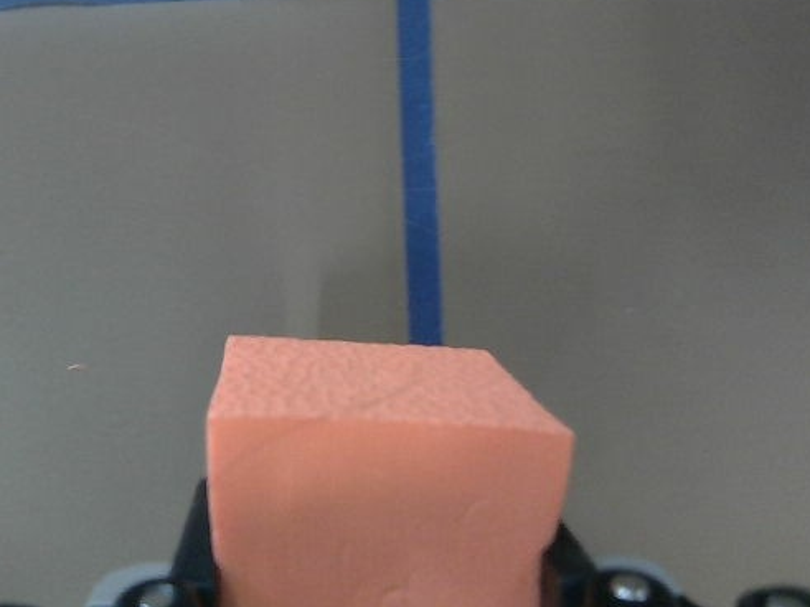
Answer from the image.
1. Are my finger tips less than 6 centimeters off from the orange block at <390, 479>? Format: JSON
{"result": true}
